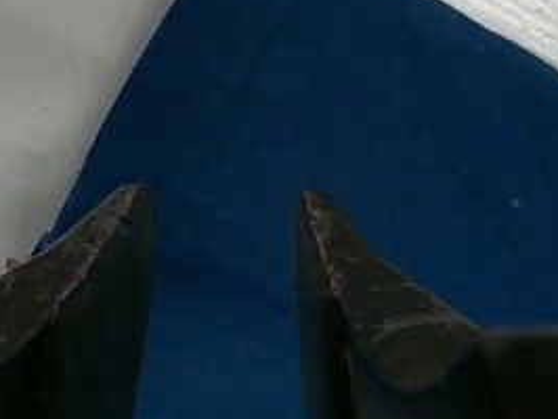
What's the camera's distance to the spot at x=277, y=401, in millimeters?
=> Around 243 millimeters.
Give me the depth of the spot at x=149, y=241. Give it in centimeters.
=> Depth: 13.7 centimeters.
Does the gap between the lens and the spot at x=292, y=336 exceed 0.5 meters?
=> No.
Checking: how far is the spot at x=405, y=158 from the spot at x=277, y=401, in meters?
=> 0.080 meters
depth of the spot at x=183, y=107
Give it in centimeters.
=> Around 20.8 centimeters.
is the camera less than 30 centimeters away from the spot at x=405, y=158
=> Yes.
